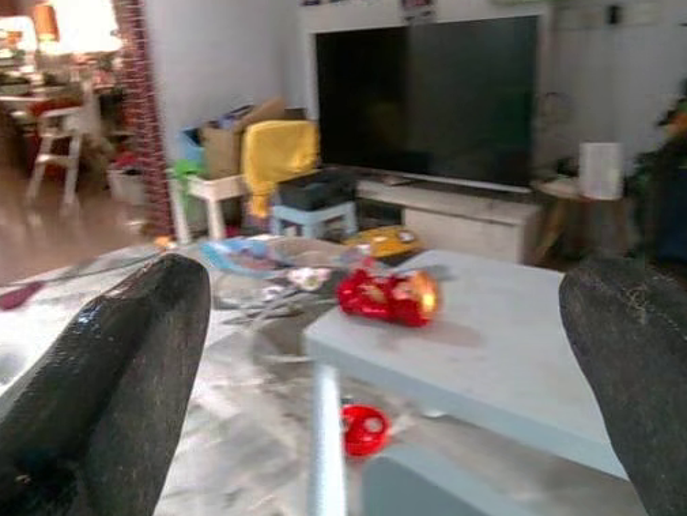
farther object (the surface at x=373, y=475 | the surface at x=415, y=315) = the surface at x=415, y=315
the surface at x=395, y=485 depth from viewpoint = 447 millimeters
depth to the surface at x=399, y=351 = 912 millimeters
camera depth of the surface at x=378, y=296 = 965 millimeters
the surface at x=381, y=297 depth value = 962 millimeters
the surface at x=427, y=380 distance from lens = 839 millimeters
true distance the surface at x=381, y=297 to the surface at x=373, y=475 = 513 millimeters
3D distance between the surface at x=427, y=380 and the surface at x=415, y=315 = 133 millimeters
